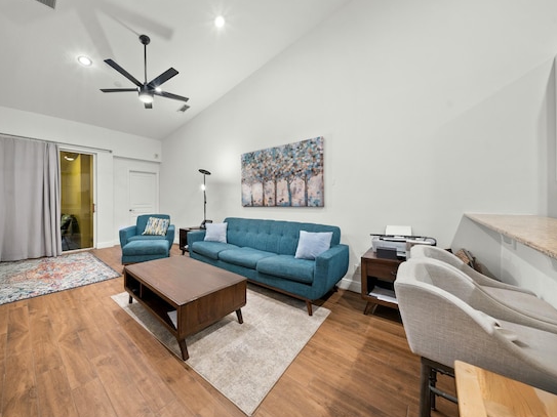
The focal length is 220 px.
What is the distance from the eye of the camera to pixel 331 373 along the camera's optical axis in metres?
1.55

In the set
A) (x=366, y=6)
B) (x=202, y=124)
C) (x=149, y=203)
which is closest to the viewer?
(x=366, y=6)

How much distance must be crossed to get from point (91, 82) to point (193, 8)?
222cm

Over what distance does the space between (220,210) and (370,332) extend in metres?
3.26

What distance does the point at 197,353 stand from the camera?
5.35 feet

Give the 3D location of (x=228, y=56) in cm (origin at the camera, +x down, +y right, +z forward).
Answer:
(-231, -79, 331)

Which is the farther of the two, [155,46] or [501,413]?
[155,46]

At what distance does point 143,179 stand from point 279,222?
4385mm

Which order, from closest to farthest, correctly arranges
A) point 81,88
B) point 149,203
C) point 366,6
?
point 366,6 → point 81,88 → point 149,203

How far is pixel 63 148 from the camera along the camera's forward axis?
414 centimetres

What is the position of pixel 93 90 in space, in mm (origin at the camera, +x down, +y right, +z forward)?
(-2028, -3189, 3531)

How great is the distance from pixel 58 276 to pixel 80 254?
141 centimetres

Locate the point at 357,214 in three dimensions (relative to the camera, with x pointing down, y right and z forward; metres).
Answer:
(0.07, 0.94, 2.85)

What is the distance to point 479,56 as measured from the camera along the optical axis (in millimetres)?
2185

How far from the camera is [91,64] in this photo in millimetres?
2994

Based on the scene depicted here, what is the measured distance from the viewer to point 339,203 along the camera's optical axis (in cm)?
297

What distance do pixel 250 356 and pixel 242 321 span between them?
43cm

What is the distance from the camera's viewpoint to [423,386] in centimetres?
107

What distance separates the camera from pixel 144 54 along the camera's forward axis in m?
2.91

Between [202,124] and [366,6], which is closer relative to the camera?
[366,6]

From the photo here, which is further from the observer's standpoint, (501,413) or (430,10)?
(430,10)

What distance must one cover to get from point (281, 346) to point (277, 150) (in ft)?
8.43

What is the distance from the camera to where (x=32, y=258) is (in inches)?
146
